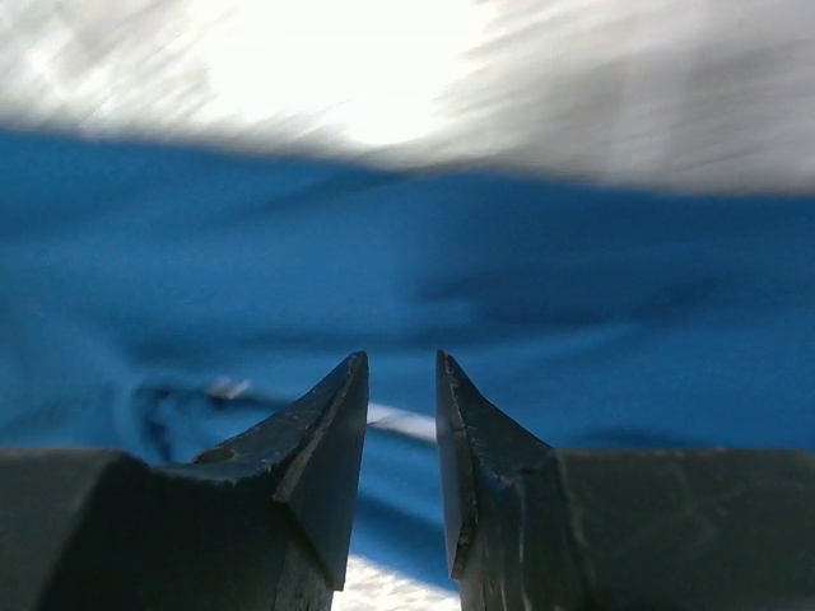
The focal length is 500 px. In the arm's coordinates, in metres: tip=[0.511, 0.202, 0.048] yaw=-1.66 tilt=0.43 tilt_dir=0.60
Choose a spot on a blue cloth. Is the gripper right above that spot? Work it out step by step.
Blue cloth: at (618, 317)
Where the gripper would land: (422, 321)
Gap right in the picture ≈ 0.060 m
Gap up in the picture ≈ 0.011 m
Picture right, in the arm's axes = (cos(yaw), sin(yaw)) = (cos(-1.66), sin(-1.66)) = (-0.089, -0.996)
Picture up, in the arm's axes = (-sin(yaw), cos(yaw)) = (0.996, -0.089)
Move = gap right · picture right + gap up · picture up = 0.060 · (-0.089, -0.996) + 0.011 · (0.996, -0.089) = (0.006, -0.061) m
Goal = tip + move = (0.511, 0.202) + (0.006, -0.061) = (0.517, 0.141) m
Distance to move = √(0.006² + (-0.061)²) = 0.061 m
Lined up (within 0.02 m)? 0.061 ≥ 0.02, so no
